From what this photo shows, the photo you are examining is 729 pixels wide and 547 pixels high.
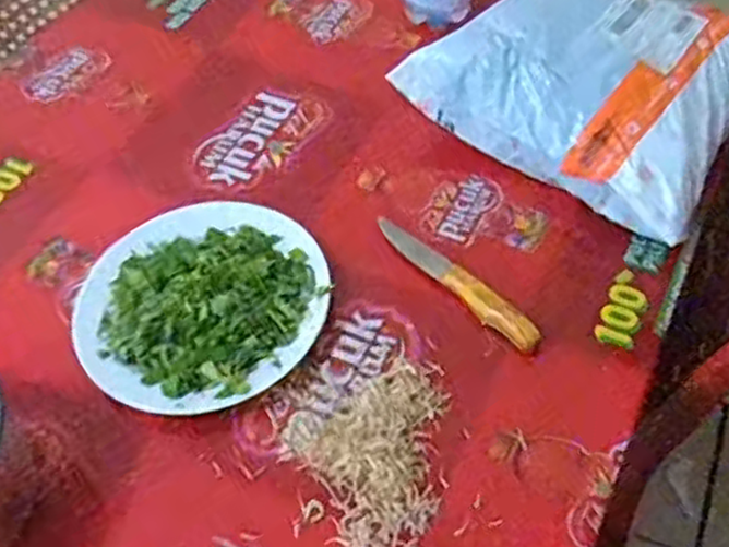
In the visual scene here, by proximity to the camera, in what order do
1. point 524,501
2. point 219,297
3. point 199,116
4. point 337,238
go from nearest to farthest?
point 524,501 < point 219,297 < point 337,238 < point 199,116

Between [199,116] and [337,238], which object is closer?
[337,238]

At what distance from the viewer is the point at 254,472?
2.165ft

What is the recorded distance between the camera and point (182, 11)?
101.4cm

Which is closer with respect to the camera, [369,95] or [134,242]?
[134,242]

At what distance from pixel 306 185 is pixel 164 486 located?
325 millimetres

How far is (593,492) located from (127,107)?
2.121 ft

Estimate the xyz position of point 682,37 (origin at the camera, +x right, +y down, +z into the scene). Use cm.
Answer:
(30.7, -22.7, 75.4)

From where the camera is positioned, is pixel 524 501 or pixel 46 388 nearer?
pixel 524 501

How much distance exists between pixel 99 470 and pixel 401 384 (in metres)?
0.252

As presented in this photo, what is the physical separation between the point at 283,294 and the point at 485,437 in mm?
213

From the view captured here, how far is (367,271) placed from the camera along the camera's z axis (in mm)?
758

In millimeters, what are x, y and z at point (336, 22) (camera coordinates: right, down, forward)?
(-33, -305, 981)

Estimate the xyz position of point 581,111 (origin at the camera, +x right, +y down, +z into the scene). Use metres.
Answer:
(0.204, -0.152, 0.745)

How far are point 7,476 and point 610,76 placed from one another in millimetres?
629

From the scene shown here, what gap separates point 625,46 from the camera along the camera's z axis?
0.763m

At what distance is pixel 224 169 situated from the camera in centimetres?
85.0

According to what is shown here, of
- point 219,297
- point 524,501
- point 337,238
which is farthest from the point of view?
point 337,238

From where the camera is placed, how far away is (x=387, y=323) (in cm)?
72.2

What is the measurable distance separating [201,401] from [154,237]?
0.188m

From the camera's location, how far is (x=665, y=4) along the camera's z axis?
76.5 centimetres

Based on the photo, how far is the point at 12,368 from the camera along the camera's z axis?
73.9cm

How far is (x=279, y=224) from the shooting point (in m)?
0.771
